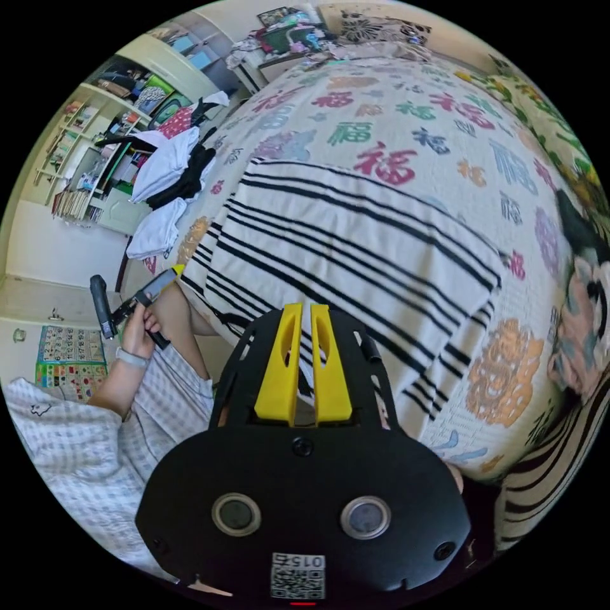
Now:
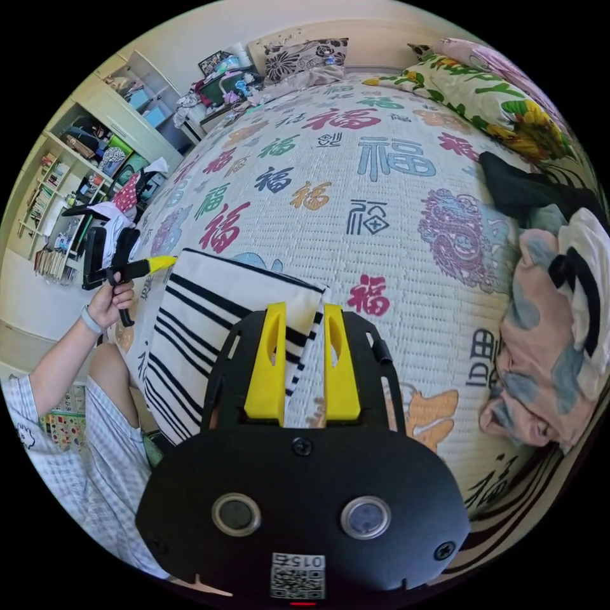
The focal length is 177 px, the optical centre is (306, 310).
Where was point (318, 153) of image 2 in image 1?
[461, 136]
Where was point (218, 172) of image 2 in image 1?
[338, 109]
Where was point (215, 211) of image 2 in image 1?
[366, 144]
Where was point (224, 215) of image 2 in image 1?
[384, 152]
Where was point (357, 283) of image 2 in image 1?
[511, 254]
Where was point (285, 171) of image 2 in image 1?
[440, 138]
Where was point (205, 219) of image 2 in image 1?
[351, 148]
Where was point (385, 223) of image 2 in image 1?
[520, 219]
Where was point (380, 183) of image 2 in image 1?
[512, 186]
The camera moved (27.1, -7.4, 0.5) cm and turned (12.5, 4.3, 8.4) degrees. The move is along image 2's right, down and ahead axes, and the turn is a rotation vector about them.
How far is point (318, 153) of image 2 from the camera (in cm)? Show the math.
In image 1: (461, 136)
Lens distortion: too large to triangulate
Depth ≈ 29.9 cm
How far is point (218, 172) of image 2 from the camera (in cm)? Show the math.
In image 1: (338, 109)
Lens distortion: too large to triangulate
Depth ≈ 42.2 cm
